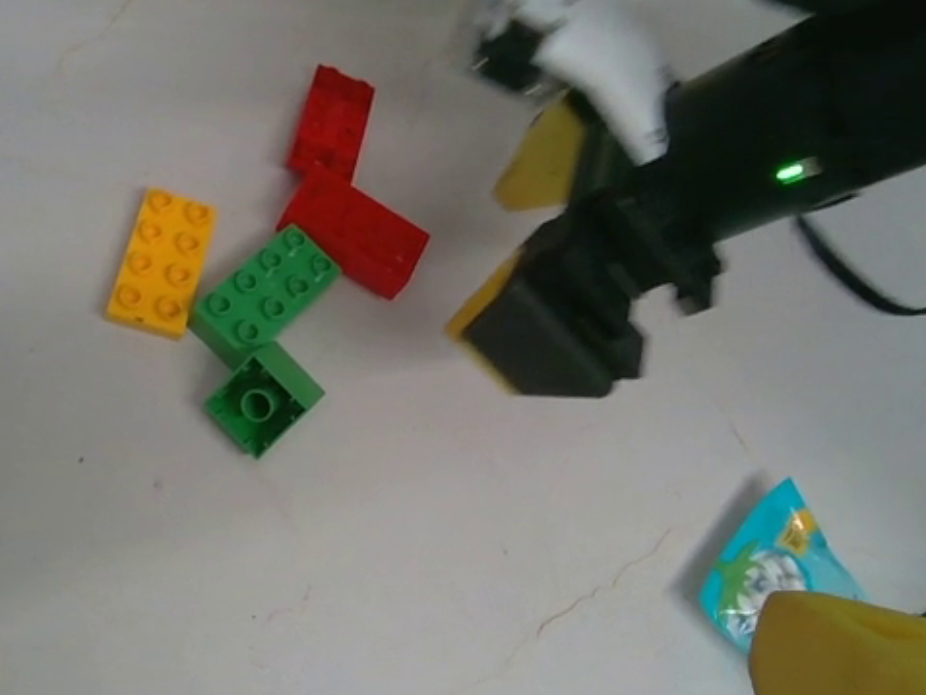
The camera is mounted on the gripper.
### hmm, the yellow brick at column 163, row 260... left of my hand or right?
Left

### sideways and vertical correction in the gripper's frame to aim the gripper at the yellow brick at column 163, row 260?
8.4 cm left / 3.2 cm down

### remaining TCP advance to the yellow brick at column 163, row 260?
23.4 cm

